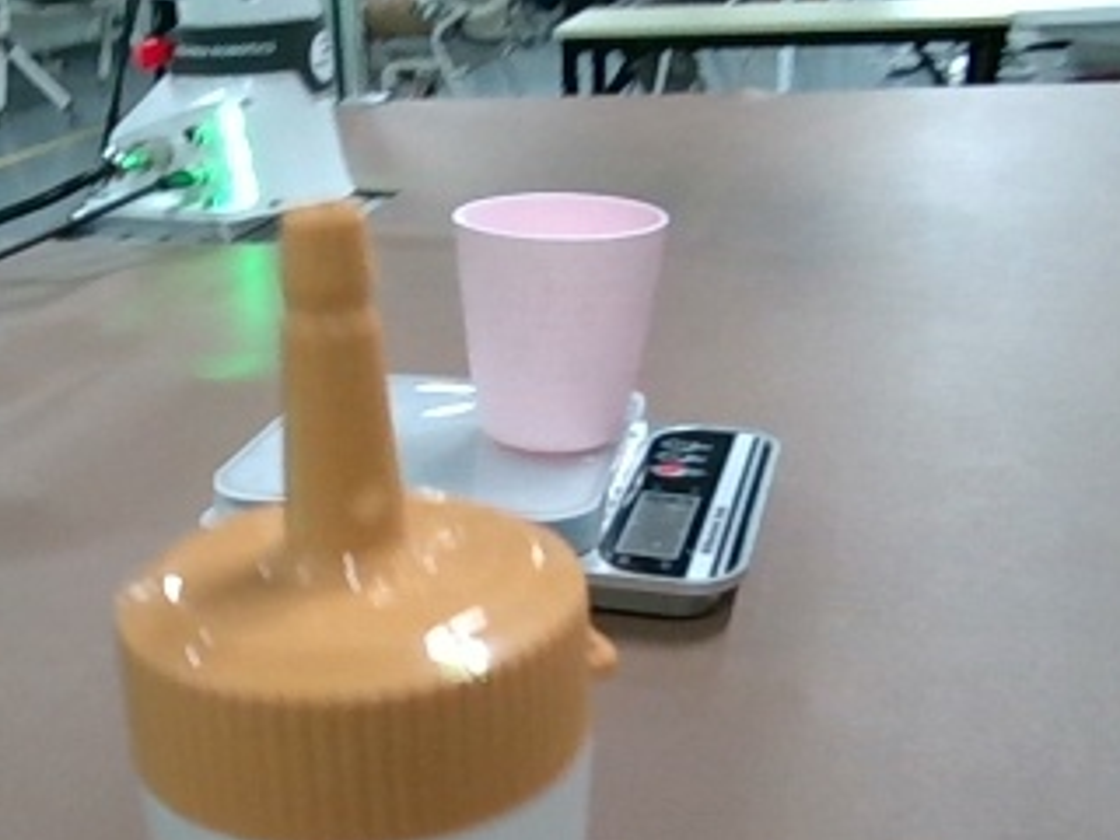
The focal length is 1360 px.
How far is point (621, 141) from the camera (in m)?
1.317
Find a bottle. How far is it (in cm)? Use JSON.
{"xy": [362, 659], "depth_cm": 13.0}
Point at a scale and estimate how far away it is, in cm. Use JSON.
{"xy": [656, 509], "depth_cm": 49.9}
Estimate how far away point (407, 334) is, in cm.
78.6
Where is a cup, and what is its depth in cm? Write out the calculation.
Location: (558, 264)
Opposite edges: (463, 322), (649, 322)
Apparent size = 649 - 463 = 186 px
Actual size: about 6.6 cm
Distance = focal length * actual size / apparent size = 1360 * 6.6 / 186 = 48.3 cm
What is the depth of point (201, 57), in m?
1.037
